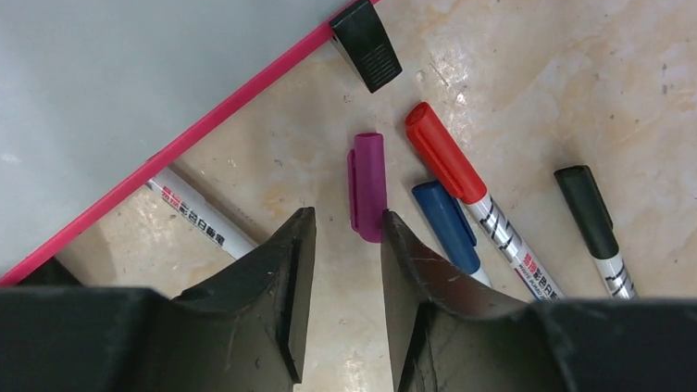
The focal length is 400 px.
[request] If the black-capped marker near (x=589, y=211) were knocked straight sideways toward the closer of the photo's left and right edges, which edge would it head for, left or right?
1) right 2) left
[reply] 1
[request] From the camera's view, to catch the blue-capped marker near (x=446, y=216) before it topples sideways into the black-capped marker near (x=589, y=211), put the support on its left or right side?
1) right 2) left
[reply] 1
